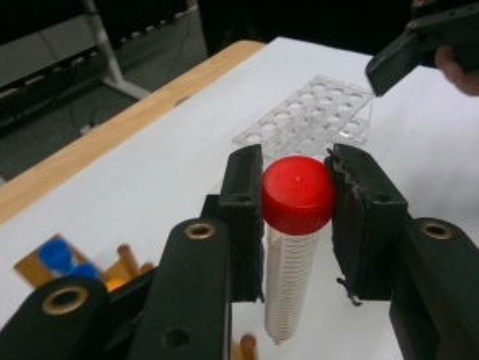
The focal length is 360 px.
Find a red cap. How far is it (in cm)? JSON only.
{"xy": [298, 184], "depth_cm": 8.7}
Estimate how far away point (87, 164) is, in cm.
49.1
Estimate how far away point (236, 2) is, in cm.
149.5
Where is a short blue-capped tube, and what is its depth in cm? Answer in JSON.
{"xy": [54, 252], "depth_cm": 20.8}
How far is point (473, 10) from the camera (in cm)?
21.1
